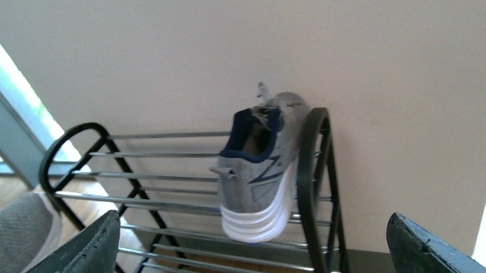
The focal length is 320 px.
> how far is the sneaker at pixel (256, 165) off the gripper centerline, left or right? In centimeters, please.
Right 2.2 cm.
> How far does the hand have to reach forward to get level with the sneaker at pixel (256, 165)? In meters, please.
0.205 m.
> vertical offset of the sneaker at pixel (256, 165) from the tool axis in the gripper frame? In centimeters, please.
Down 11.3 cm.
